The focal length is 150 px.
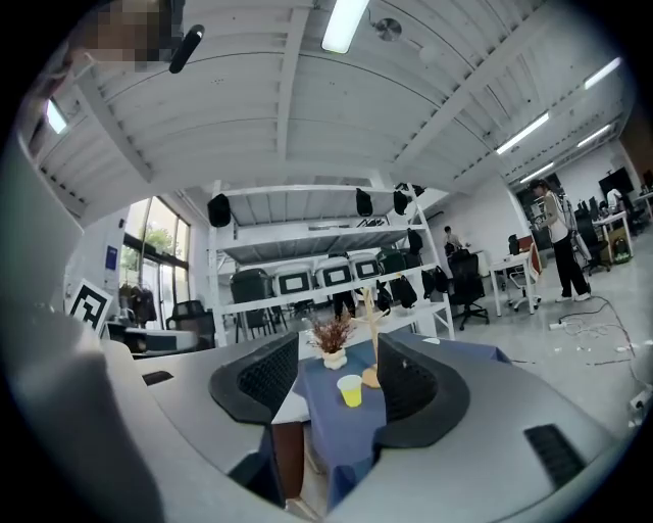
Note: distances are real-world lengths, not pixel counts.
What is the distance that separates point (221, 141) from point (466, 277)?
151.37 inches

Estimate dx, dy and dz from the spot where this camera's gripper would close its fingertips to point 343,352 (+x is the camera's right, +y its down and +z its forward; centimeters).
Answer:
(4.8, 37.2, 53.9)

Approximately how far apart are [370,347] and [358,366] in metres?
0.192

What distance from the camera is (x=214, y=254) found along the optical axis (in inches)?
34.37

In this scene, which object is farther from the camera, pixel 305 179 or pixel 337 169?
pixel 305 179

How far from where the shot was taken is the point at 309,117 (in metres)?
1.385

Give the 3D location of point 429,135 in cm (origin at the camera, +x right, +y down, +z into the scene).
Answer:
(136.0, -179.6, 164.9)

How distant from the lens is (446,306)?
1.335 metres

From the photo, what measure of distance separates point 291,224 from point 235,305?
1.149 meters

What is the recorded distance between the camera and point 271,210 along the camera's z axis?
1.405 m

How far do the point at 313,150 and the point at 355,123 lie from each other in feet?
2.208

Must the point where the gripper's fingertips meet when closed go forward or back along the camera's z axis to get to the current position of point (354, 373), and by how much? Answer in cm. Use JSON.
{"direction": "forward", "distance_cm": 43.8}

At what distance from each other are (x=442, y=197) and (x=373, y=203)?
9.984ft

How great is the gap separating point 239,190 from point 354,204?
1129mm

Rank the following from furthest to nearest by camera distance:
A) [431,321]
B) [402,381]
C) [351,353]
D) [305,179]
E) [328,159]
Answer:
[305,179] → [328,159] → [431,321] → [351,353] → [402,381]

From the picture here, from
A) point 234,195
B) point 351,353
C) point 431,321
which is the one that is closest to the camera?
point 351,353

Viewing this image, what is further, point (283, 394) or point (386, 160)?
point (386, 160)

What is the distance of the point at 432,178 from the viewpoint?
277.1 cm

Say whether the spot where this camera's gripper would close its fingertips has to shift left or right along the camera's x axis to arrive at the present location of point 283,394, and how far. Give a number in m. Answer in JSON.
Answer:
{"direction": "left", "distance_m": 0.024}

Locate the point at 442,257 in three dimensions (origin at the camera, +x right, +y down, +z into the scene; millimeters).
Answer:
(3269, -68, 4137)

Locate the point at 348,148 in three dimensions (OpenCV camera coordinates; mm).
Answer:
(204, -1628, 1965)

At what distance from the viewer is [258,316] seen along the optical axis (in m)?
2.012

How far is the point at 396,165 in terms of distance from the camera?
2379 mm

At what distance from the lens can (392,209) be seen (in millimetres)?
1903

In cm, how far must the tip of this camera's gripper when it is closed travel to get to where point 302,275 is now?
109.4

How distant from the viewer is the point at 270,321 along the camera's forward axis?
228.0cm
